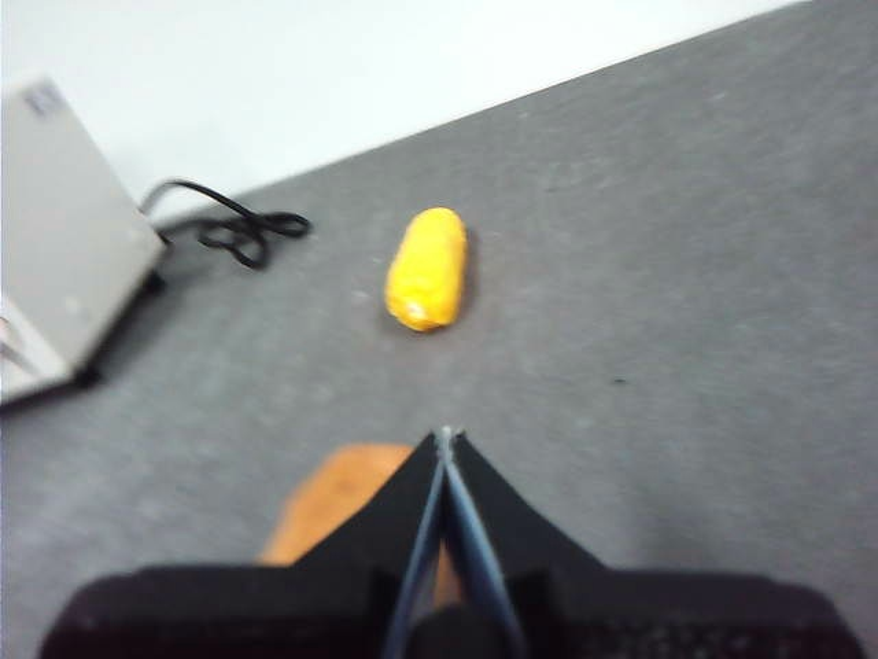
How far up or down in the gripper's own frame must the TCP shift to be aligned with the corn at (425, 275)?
Down by 36 millimeters.
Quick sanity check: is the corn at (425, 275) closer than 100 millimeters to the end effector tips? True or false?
False.
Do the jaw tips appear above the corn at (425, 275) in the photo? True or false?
False.
